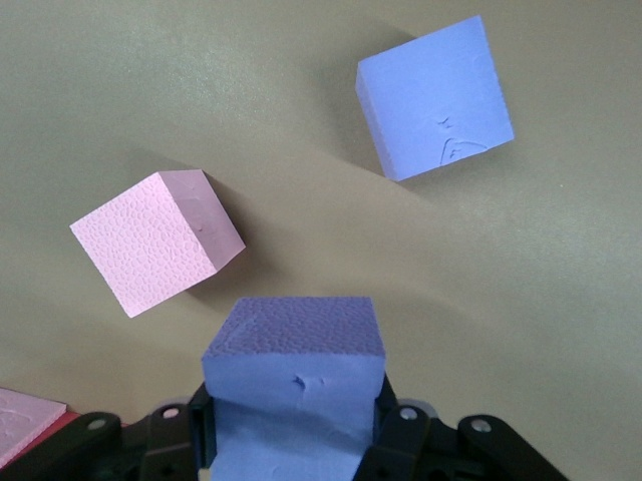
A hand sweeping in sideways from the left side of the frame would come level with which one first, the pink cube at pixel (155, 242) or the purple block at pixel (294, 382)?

the pink cube

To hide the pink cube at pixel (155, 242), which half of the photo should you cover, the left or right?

left

